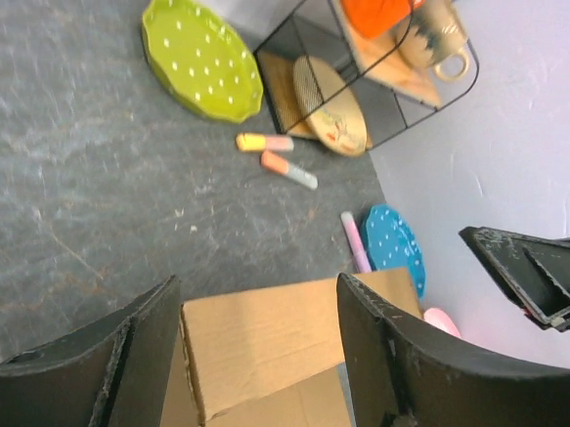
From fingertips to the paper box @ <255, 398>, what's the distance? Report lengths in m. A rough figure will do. The fingertips are 0.09m from the paper box @ <255, 398>.
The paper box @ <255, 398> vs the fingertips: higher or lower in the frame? In the frame, the paper box @ <255, 398> appears lower than the fingertips.
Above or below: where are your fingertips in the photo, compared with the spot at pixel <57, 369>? The fingertips appear above the spot at pixel <57, 369> in the photo.
